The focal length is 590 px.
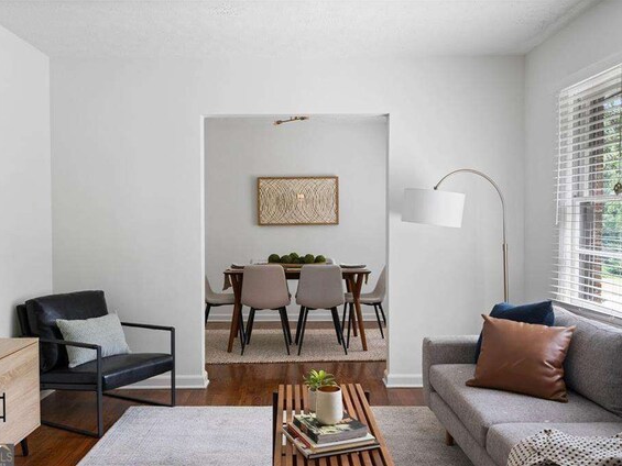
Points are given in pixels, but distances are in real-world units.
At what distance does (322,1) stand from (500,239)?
2.28 meters

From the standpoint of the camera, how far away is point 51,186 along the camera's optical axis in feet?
14.6

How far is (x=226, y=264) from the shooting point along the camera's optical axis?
7.55 metres

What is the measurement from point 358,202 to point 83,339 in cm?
444

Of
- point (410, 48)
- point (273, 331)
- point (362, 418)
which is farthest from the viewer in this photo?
point (273, 331)

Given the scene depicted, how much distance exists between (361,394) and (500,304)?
1046mm

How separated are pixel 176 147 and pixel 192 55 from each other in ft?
2.28

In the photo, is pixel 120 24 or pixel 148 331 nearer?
pixel 120 24

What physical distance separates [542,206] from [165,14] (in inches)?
112

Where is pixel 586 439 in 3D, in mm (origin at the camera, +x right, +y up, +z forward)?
(979, -735, 2125)

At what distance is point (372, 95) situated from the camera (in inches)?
178

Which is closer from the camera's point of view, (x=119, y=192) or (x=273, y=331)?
(x=119, y=192)

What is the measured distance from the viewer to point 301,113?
14.9 ft

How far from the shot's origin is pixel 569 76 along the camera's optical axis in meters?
3.73

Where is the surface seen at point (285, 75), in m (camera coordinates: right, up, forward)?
(-0.19, 1.21, 4.50)

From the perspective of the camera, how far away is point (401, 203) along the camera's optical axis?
14.9 feet

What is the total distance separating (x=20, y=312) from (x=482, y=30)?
3.56 metres

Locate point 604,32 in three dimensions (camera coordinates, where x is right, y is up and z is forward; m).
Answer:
(1.64, 1.12, 3.33)

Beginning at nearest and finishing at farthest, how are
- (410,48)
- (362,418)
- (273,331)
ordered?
(362,418) → (410,48) → (273,331)

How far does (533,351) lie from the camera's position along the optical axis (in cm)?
290

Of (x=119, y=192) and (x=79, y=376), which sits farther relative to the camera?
(x=119, y=192)

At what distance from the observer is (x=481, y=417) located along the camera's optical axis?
2608 mm

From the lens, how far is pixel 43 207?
4.32 m
